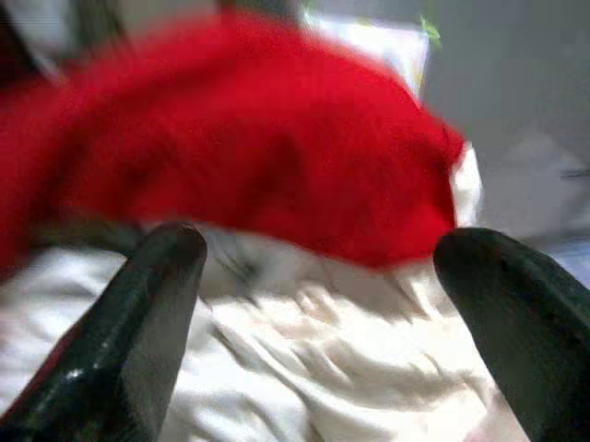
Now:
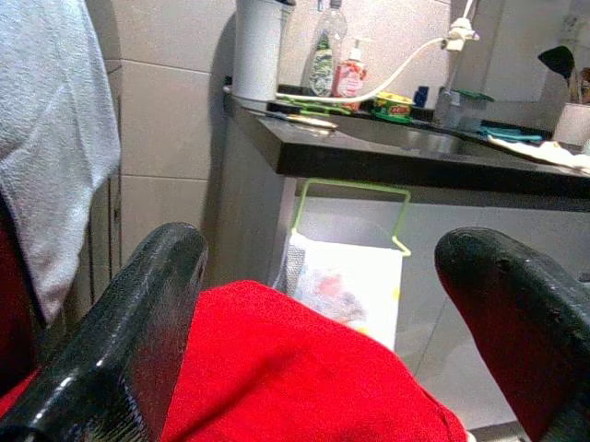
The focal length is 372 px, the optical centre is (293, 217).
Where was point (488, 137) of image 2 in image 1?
out of view
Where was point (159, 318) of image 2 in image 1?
on the gripper
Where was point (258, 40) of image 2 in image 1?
out of view
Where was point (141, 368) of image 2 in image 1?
on the gripper
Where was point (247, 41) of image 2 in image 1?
out of view
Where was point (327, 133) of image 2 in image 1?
out of view
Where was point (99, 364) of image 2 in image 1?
on the gripper
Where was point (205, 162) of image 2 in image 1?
out of view
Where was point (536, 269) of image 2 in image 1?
on the gripper
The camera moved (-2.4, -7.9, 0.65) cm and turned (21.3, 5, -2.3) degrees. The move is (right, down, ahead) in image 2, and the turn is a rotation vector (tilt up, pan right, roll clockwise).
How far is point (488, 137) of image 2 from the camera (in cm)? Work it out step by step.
Match in image 1: out of view, so can't triangulate
Depth ≈ 91.0 cm
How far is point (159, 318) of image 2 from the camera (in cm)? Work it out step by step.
Match in image 1: it moves with the camera, so can't triangulate
Depth ≈ 6.9 cm
